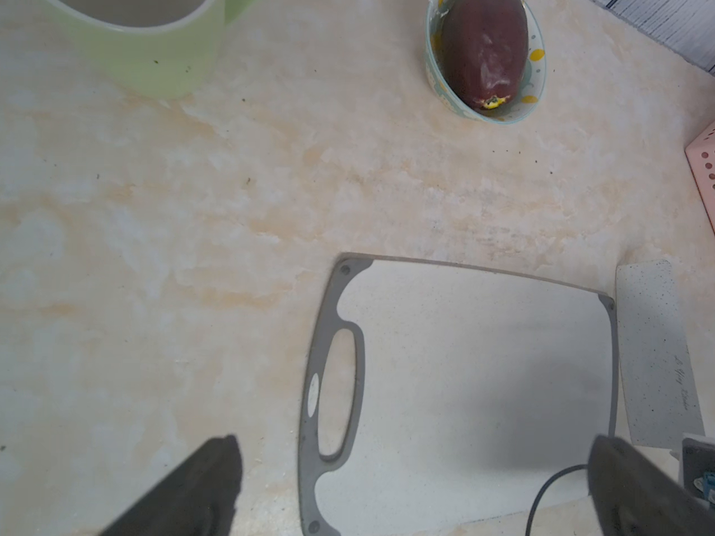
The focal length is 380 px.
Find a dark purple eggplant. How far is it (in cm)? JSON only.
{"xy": [486, 32], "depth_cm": 28.5}
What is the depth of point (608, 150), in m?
0.445
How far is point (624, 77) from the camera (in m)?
0.466
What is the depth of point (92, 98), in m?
0.235
